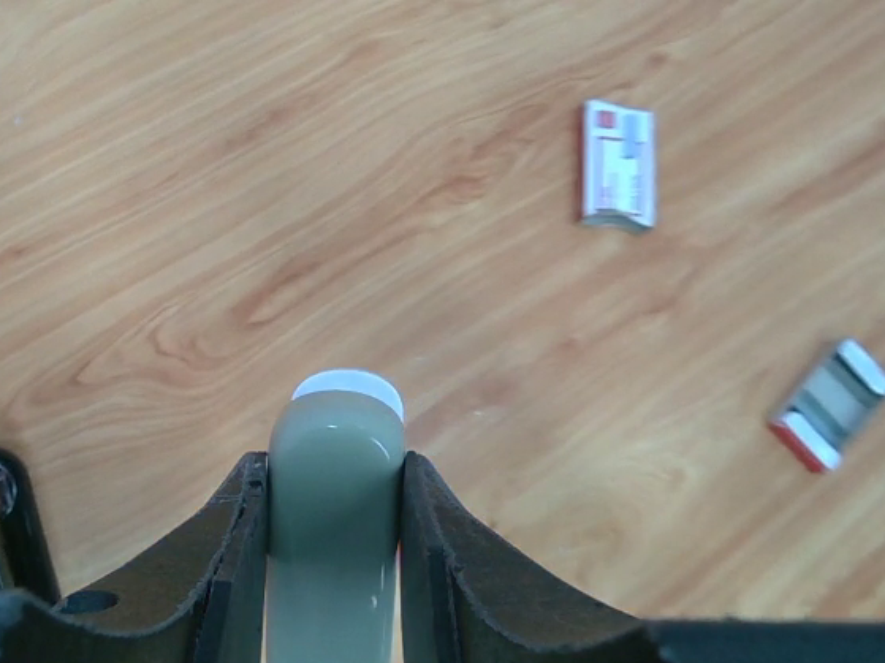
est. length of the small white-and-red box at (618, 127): 0.067 meters
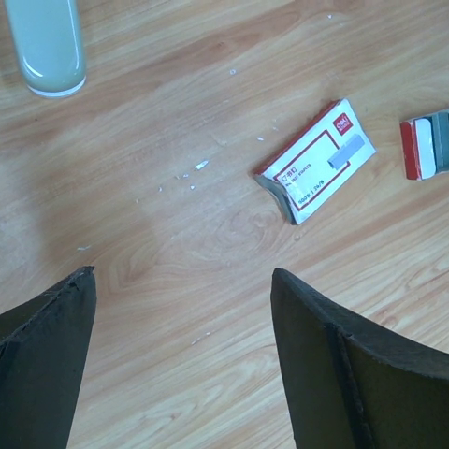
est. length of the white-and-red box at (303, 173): 0.066 meters
